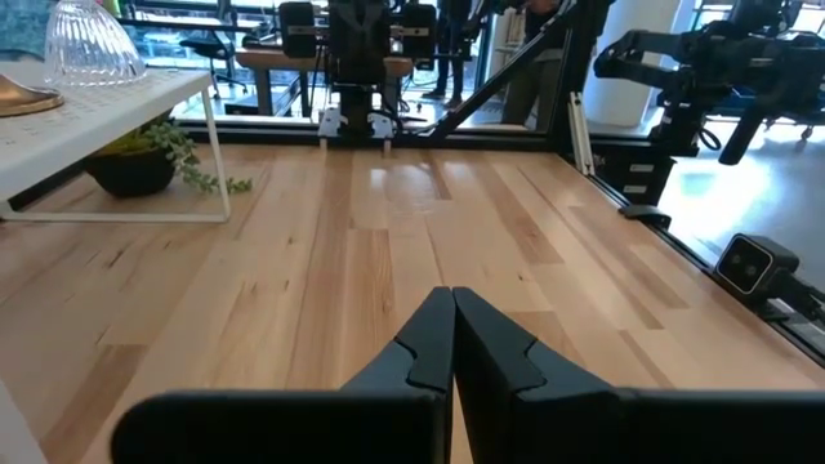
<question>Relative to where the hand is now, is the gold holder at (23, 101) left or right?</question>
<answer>left</answer>
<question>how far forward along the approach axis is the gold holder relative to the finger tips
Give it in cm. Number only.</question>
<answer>15.6</answer>
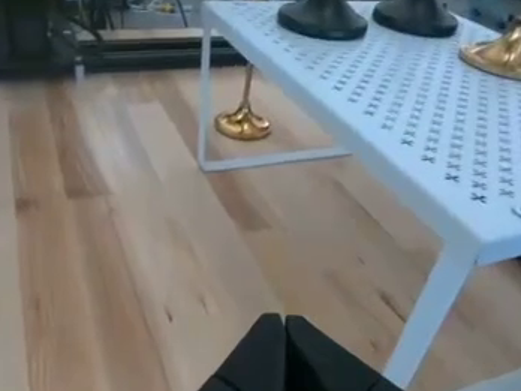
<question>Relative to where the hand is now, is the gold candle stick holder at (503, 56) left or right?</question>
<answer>right</answer>
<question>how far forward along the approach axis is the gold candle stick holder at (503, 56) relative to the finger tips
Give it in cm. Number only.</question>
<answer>25.2</answer>
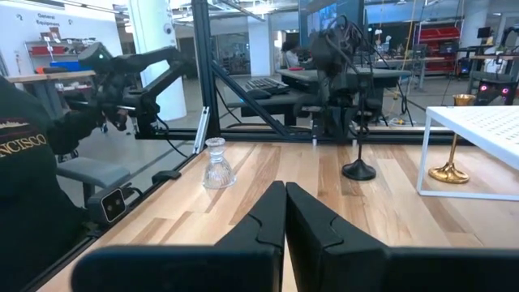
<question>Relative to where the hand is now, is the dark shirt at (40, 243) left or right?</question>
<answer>left</answer>
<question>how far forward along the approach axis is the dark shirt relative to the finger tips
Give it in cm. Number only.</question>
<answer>21.3</answer>
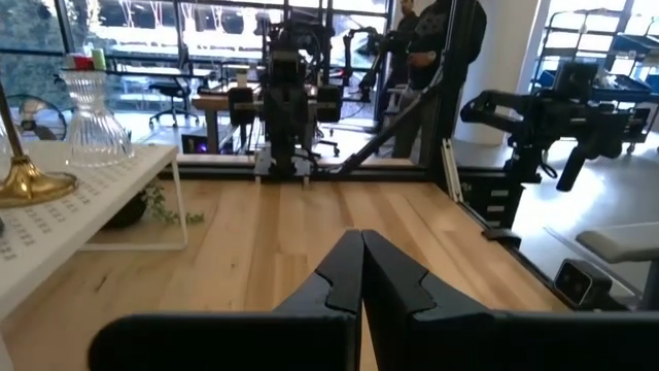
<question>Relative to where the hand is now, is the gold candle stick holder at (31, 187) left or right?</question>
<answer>left</answer>
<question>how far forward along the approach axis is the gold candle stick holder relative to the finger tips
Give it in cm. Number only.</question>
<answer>15.8</answer>
